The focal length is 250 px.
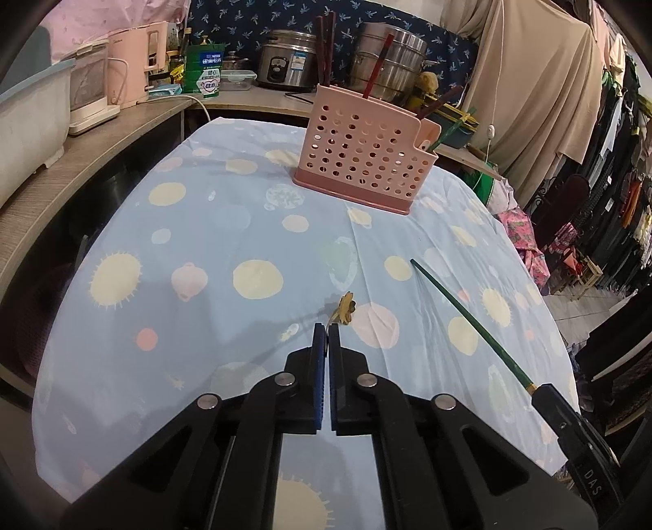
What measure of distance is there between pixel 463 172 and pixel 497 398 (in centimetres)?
96.9

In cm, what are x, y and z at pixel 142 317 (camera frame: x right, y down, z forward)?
(-15.3, 4.4, 16.4)

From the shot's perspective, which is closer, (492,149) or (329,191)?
(329,191)

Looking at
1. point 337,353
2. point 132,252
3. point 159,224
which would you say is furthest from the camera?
point 159,224

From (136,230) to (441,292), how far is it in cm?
35.6

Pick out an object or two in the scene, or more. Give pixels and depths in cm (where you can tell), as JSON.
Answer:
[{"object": "chopstick", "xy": [468, 314]}, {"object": "gold spoon", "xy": [346, 312], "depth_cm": 21.3}, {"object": "light blue cloth", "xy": [212, 228], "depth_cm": 24.8}, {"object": "counter", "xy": [253, 97], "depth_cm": 64.4}, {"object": "holder", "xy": [359, 162], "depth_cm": 31.4}]

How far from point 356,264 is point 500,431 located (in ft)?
0.798

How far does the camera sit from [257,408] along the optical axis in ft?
0.204

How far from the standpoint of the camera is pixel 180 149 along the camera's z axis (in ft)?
1.128

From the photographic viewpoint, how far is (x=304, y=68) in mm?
734

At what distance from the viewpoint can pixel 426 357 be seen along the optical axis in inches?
8.21

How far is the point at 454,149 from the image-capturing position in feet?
2.606

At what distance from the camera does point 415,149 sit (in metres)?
0.294

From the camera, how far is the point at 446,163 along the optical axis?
0.803 metres

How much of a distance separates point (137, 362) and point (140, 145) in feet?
2.032

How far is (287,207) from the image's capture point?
0.301 metres

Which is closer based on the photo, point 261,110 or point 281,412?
point 281,412

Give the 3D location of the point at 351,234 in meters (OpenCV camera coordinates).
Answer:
(0.029, -0.036, 0.297)
